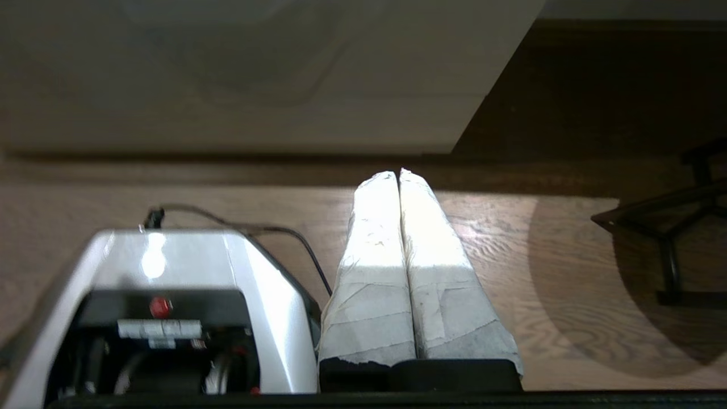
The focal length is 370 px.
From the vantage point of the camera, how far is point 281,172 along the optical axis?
88.2 centimetres

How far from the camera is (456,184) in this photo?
2.823 ft

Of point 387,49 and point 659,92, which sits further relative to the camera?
point 659,92

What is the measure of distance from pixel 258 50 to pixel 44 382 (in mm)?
614

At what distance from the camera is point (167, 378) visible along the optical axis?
0.573 metres

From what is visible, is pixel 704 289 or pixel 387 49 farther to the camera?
pixel 704 289

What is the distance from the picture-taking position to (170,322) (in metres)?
0.571

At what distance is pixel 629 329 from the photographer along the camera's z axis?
80.4cm

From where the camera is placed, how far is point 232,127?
0.725 meters

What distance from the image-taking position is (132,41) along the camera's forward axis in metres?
0.472

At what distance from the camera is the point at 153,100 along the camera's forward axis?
62.4cm

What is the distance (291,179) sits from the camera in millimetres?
879

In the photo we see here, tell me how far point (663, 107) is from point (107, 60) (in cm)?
114.4

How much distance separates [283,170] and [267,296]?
38.6 centimetres

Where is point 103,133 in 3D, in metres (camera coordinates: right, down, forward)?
(-0.552, -0.151, 0.766)

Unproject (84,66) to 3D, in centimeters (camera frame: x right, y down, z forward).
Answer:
(-41.1, -20.3, 53.3)

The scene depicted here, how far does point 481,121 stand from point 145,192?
2.699 ft

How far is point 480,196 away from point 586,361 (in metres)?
0.426

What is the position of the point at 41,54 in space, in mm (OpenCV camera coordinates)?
(-450, -210, 506)

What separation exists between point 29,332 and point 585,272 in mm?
1091
